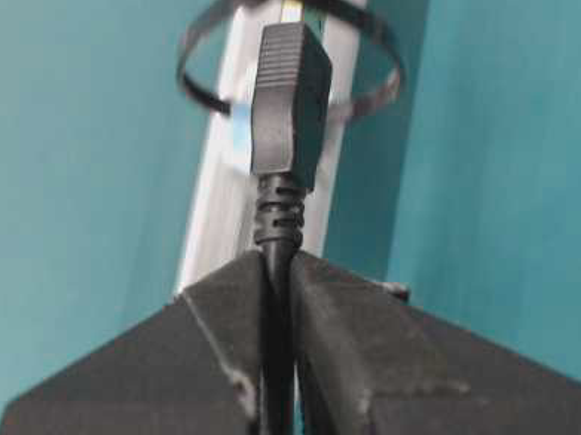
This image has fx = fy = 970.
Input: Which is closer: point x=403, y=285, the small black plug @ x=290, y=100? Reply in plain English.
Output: Of point x=403, y=285 and the small black plug @ x=290, y=100, the one in front from the camera's view is the small black plug @ x=290, y=100.
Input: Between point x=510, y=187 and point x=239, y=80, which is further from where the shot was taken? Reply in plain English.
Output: Checking point x=239, y=80 against point x=510, y=187, the farther from the camera turns out to be point x=510, y=187.
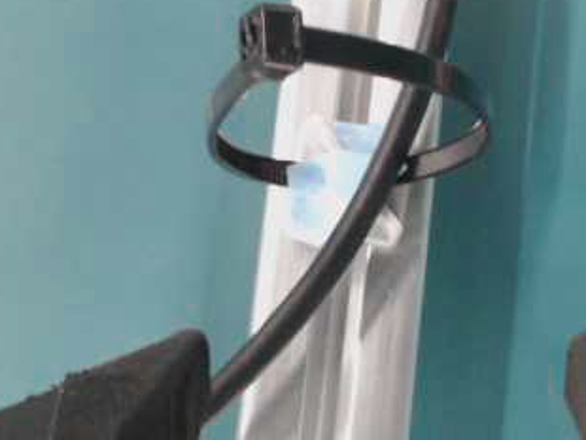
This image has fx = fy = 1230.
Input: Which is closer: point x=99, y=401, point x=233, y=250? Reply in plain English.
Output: Of point x=99, y=401 and point x=233, y=250, the one in front from the camera's view is point x=99, y=401.
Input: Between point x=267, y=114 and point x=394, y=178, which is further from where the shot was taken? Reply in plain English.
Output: Checking point x=394, y=178 against point x=267, y=114, the farther from the camera turns out to be point x=267, y=114.
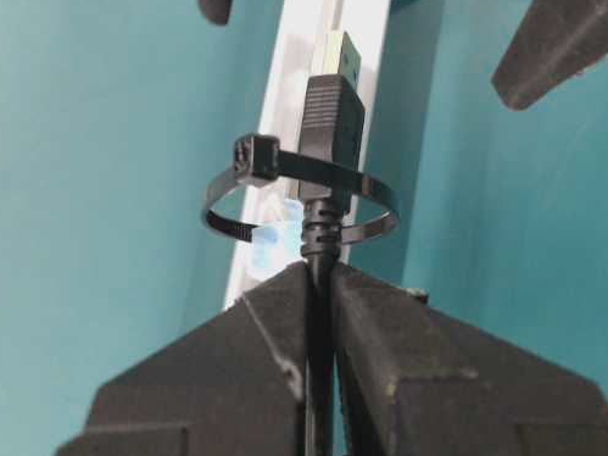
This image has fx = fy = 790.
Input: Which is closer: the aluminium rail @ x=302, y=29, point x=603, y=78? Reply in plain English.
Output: Of the aluminium rail @ x=302, y=29 and point x=603, y=78, the one in front from the camera's view is the aluminium rail @ x=302, y=29.
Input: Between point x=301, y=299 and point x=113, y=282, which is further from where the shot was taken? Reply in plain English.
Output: Checking point x=113, y=282 against point x=301, y=299, the farther from the camera turns out to be point x=113, y=282.
